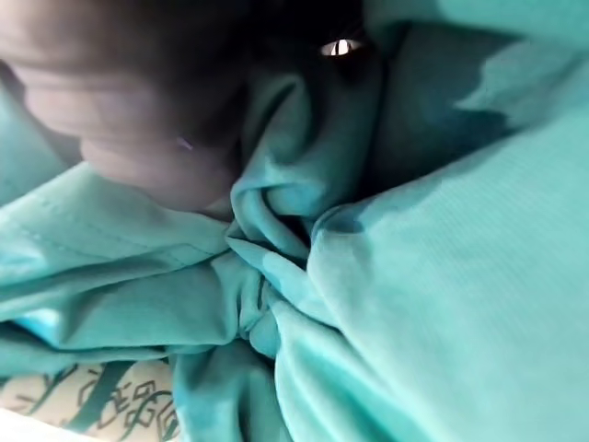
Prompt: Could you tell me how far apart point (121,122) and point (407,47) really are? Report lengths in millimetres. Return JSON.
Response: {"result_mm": 67}

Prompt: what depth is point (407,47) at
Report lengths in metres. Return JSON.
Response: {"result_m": 0.062}

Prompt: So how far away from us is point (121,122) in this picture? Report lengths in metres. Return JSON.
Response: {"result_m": 0.071}

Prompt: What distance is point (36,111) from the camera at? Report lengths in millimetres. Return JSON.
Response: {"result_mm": 71}

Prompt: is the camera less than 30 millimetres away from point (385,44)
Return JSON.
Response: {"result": false}

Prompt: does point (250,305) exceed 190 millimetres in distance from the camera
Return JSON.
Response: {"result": false}

